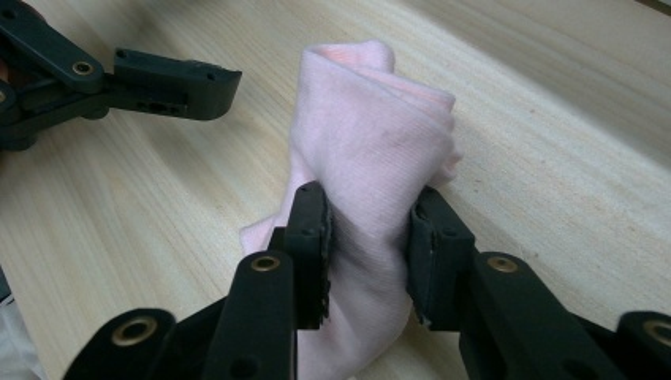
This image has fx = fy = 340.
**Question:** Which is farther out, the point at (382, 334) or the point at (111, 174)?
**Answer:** The point at (111, 174).

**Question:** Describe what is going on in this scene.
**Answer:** A black gripper with two jaws is holding a bunched-up piece of soft pink fabric over a pale wood-grain surface. Part of another black mechanical arm or gripper reaches in from the upper left.

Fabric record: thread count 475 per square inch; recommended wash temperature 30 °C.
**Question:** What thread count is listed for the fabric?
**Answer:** 475 per square inch

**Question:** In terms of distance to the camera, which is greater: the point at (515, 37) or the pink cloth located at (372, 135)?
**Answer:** The point at (515, 37).

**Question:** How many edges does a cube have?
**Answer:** 12 edges

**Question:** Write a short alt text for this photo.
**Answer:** A black robotic gripper pinches a folded pink cloth on a light wooden tabletop.

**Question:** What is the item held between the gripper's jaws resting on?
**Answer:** A light wood-grain surface

